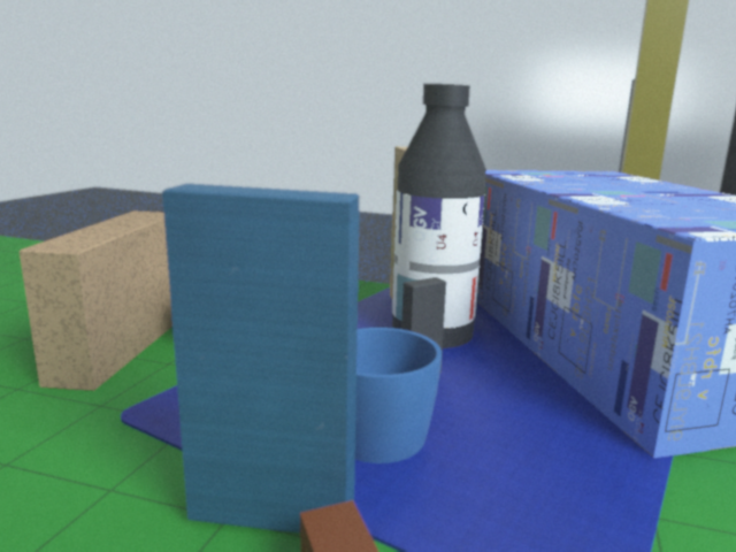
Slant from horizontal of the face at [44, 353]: 90 degrees
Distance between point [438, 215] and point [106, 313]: 202 mm
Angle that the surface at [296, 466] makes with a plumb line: 0 degrees
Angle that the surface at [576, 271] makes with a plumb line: 0 degrees
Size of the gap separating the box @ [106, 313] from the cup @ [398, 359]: 135 mm
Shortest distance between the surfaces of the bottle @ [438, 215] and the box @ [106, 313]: 155 mm
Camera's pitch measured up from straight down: 73 degrees
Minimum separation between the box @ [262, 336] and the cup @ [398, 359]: 28 mm
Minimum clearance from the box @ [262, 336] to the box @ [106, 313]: 124 mm
